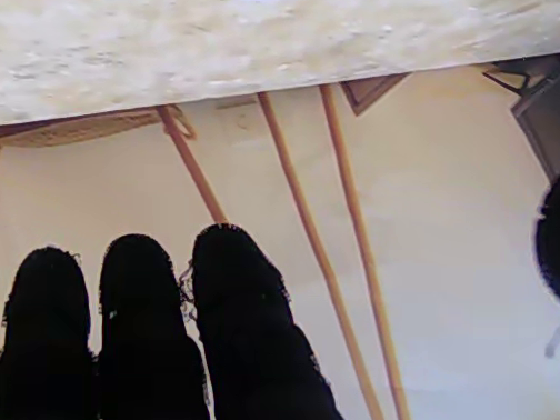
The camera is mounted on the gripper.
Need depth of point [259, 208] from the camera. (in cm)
Maybe 54.1cm.
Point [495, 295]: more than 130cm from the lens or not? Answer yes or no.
no
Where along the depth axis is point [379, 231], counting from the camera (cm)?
Approximately 59.0cm.
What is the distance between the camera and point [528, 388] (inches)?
The camera is 23.9in from point [528, 388].
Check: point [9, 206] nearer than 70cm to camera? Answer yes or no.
yes
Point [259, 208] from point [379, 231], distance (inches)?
Around 4.8in.
